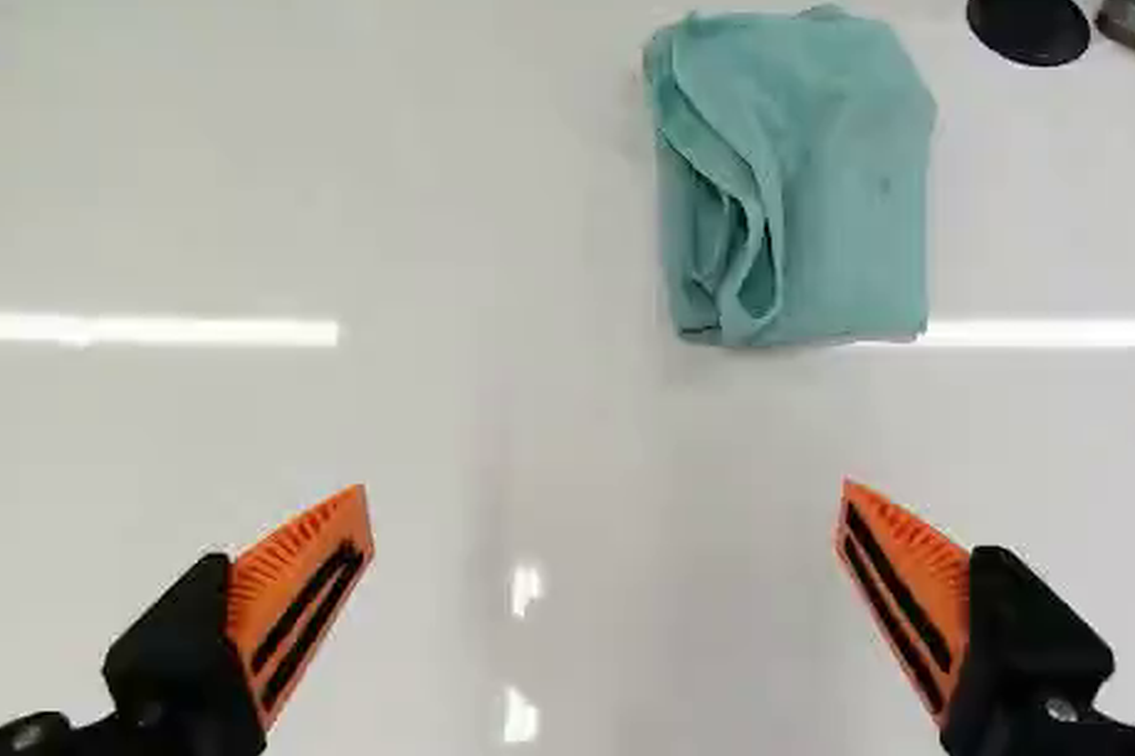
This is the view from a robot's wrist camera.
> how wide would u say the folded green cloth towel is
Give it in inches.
About 7 in.
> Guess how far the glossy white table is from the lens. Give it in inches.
Roughly 15 in.
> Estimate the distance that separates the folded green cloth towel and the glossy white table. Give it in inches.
Around 8 in, point to point.
